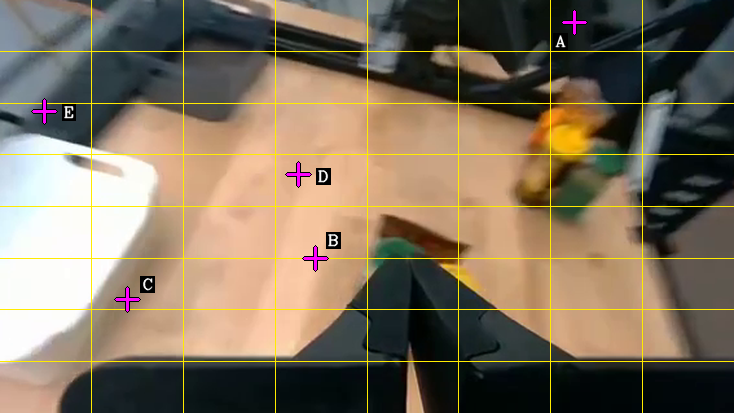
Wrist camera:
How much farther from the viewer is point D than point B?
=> Roughly 0.073 m.
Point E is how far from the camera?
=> Roughly 0.497 m.
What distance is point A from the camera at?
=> Roughly 0.211 m.
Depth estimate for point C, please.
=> Roughly 0.391 m.
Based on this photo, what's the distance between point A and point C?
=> Roughly 0.417 m.
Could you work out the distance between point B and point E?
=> Roughly 0.374 m.
